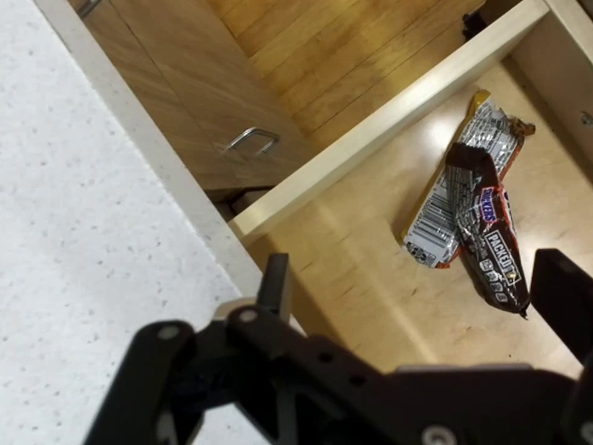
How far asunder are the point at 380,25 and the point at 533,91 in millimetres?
767

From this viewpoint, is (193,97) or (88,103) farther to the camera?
(193,97)

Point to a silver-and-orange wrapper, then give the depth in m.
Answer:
(430, 228), 0.309 m

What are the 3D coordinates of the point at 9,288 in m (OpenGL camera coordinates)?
(-0.143, -0.033, -0.236)

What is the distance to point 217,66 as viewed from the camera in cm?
64.6

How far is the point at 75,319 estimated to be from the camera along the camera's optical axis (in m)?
0.23

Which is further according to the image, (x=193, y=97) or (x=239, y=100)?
(x=239, y=100)

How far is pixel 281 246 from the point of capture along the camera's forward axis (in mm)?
362

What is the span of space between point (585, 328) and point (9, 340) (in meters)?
0.26

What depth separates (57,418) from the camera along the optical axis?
237 mm

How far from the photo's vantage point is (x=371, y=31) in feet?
3.27

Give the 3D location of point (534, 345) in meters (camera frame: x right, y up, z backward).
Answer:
(0.176, -0.091, -0.323)

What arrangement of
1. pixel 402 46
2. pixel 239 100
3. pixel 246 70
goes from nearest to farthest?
1. pixel 239 100
2. pixel 246 70
3. pixel 402 46

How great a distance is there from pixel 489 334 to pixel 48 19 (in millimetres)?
335

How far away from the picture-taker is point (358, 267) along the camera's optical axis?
349mm

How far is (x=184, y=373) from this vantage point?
103 millimetres

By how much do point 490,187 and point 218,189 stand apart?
0.20 meters

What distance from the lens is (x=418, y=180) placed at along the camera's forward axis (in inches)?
13.13
